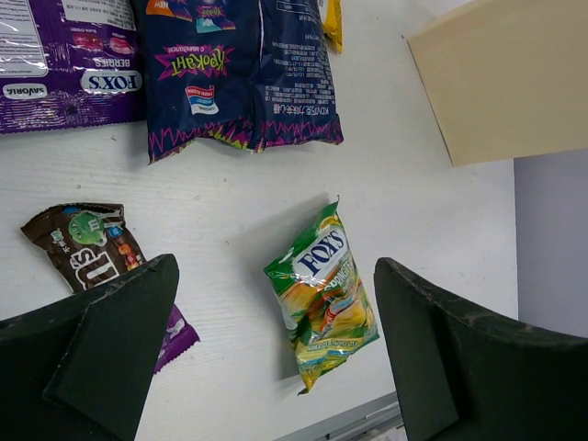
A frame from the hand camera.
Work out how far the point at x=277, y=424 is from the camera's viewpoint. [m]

0.350

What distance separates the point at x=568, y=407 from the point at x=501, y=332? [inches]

0.8

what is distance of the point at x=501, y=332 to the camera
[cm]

7.1

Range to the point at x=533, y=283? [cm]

75.2

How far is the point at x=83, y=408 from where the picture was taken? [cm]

8.3

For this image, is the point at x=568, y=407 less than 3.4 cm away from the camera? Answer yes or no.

no

